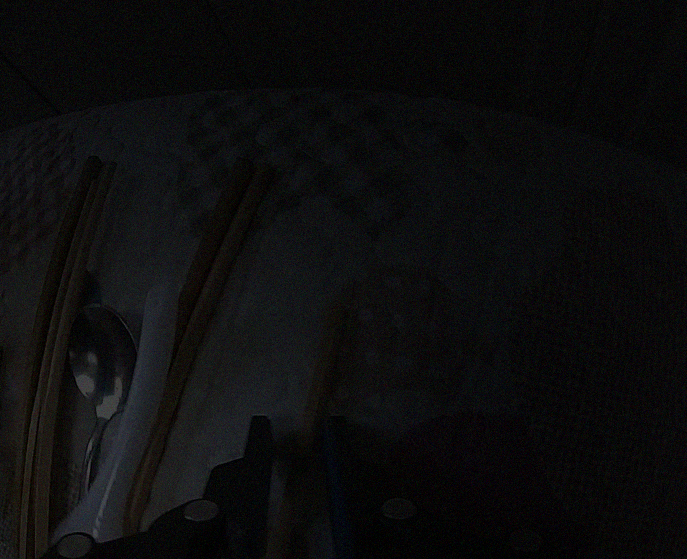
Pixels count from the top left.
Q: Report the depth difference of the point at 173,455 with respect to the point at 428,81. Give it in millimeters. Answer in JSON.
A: {"value_mm": -357}
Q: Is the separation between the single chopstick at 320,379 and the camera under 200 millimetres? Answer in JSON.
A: {"value": true}
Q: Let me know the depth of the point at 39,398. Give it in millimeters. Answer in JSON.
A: {"value_mm": 135}
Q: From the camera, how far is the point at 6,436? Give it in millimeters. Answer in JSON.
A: {"value_mm": 136}
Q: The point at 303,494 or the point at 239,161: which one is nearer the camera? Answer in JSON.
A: {"value": "point at 303,494"}
